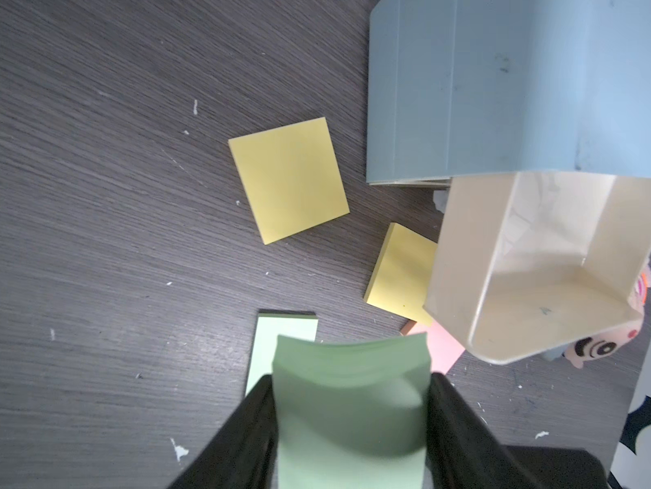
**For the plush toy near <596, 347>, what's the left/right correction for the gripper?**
The lateral move that lines the hand up with the plush toy near <596, 347> is 28.6 centimeters to the right.

